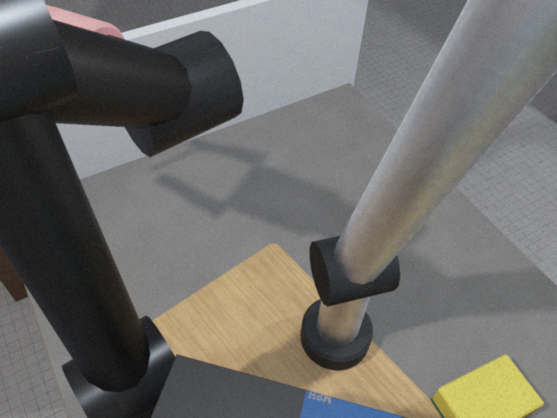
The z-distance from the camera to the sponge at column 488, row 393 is 619mm.
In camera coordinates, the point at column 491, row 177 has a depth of 2037mm.
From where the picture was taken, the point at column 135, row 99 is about 326mm away.
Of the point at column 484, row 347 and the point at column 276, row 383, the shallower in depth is the point at column 276, row 383.
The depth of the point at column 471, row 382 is 627mm.
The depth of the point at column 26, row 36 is 224mm.
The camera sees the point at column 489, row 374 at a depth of 634mm.
